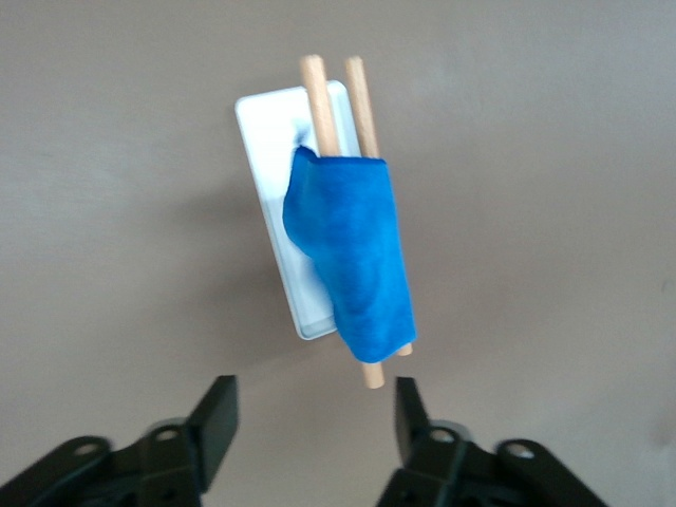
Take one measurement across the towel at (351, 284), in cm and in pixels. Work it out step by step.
True size: about 15.4 cm
Edges: (330, 157), (364, 361)
Size in pixels = sqrt((364 - 330)^2 + (361 - 157)^2) = 207 px
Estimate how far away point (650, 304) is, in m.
0.610
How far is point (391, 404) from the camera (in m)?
0.482
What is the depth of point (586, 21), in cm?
48.8
